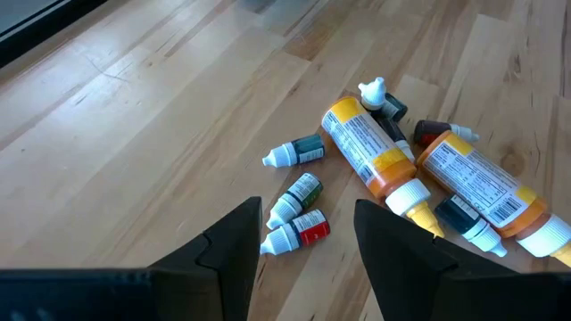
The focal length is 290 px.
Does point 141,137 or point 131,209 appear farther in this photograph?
point 141,137

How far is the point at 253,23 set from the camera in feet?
1.09

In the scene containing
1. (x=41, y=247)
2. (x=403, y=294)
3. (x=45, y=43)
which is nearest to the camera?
(x=403, y=294)

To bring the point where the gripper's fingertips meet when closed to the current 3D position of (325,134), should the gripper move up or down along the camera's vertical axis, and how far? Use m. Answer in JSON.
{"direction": "up", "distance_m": 0.044}

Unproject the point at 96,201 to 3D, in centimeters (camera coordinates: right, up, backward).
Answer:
(-14.6, -3.0, -21.9)

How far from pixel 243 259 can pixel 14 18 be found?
0.41 metres

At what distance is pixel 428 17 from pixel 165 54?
30.4 cm

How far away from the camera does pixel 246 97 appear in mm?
274

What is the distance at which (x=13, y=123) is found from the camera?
259mm

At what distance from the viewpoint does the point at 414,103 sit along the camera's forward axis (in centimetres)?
26.8

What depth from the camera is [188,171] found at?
0.23 meters

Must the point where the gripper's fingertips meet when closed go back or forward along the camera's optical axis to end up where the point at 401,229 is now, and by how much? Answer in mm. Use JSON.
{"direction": "back", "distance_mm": 30}

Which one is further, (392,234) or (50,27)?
(50,27)

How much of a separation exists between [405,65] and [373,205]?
244 millimetres

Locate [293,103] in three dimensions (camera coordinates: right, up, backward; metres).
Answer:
(0.005, 0.055, -0.269)

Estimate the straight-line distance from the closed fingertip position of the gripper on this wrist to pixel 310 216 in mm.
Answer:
87

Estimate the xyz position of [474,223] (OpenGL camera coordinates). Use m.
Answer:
(0.125, -0.040, -0.192)

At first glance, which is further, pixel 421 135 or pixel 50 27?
pixel 50 27

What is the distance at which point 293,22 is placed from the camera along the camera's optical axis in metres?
0.33

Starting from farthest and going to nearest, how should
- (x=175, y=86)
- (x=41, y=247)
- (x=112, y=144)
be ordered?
1. (x=175, y=86)
2. (x=112, y=144)
3. (x=41, y=247)

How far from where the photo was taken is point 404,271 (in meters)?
0.07

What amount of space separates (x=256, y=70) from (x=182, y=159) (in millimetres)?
119

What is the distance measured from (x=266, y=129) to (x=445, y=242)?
0.645 ft

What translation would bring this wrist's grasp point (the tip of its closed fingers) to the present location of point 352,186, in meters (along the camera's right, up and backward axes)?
(0.041, 0.001, -0.115)

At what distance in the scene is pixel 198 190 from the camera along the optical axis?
0.22m

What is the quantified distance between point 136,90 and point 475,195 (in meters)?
0.30

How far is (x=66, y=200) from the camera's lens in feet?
0.72
